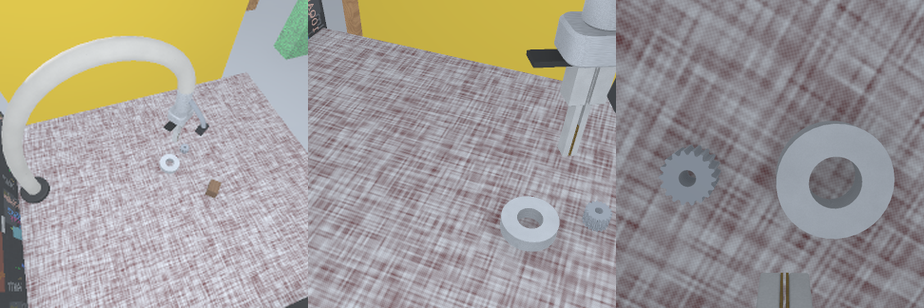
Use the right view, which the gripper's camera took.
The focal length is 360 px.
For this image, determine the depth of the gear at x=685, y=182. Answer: It's roughly 0.22 m from the lens.
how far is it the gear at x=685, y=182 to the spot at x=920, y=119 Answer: It comes to 0.15 m.
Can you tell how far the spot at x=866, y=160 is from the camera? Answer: It's about 0.21 m away.
